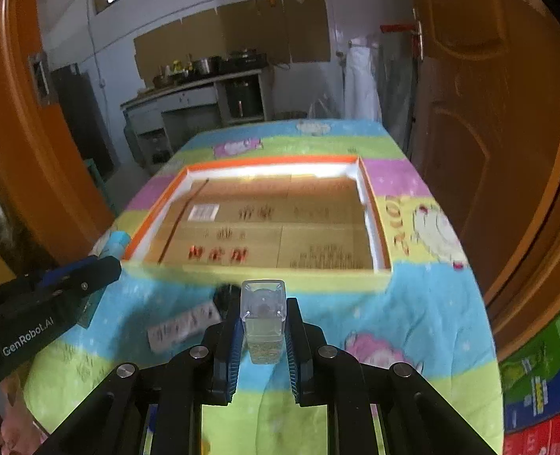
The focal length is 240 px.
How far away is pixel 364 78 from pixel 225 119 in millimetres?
1022

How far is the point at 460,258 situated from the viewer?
232mm

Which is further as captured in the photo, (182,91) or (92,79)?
(92,79)

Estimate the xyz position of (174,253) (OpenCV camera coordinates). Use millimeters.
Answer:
(-131, 32, 283)

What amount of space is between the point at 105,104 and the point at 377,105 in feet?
8.853

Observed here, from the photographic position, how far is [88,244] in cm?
31.2

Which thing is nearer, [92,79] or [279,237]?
[279,237]

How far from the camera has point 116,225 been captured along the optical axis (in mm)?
348

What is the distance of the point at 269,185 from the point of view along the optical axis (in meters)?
0.371

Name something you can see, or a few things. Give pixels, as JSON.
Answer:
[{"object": "clear bottle", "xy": [262, 320]}]

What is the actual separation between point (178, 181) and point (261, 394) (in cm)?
34.2

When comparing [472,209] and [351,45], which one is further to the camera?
[351,45]

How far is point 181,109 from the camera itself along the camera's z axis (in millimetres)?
1732

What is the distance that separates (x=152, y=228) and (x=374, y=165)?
0.376 meters

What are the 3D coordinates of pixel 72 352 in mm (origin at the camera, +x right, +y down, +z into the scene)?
(-239, 142, 178)

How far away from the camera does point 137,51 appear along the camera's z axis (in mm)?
1616

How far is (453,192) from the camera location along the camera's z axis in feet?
2.156

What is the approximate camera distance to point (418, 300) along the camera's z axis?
0.665 feet
